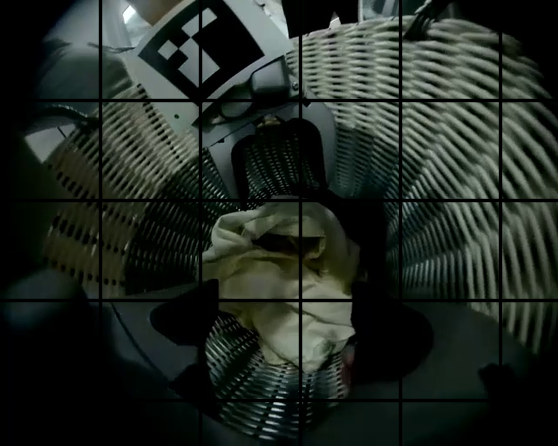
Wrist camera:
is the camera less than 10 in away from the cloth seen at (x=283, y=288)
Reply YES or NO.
YES
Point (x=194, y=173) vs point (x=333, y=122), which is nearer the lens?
Point (x=333, y=122) is nearer the lens.
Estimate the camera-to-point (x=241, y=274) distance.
Its depth is about 7.3 in.
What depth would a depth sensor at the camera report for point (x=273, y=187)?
That's 13.0 in.
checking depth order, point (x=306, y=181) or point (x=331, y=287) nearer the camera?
Pretty sure it's point (x=331, y=287).
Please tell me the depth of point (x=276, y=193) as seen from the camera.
13.3 in.
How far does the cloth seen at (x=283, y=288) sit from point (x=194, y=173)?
Best guess: 9.3 in.
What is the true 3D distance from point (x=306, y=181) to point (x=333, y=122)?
It comes to 7.2 in.
